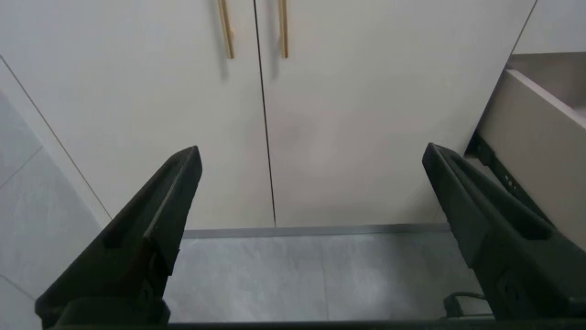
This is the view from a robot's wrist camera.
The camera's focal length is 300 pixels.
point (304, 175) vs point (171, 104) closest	point (171, 104)
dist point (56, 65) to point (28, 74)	5 cm
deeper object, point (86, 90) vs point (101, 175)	point (101, 175)
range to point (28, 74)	48 cm
